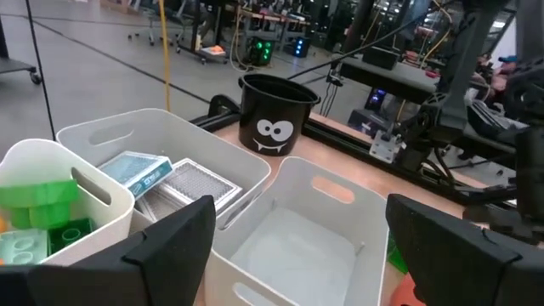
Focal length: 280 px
1. Is the green block at [65, 235] currently to the right of your hand?
1: Yes
2: No
2
2. Does the white bin at [297, 255] lie within 10 cm of the gripper's fingertips in a direct line?
1: Yes
2: No
2
3. which way vertically in the image should the gripper go to move toward the green block at [65, 235], down or up?
1: down
2: up
1
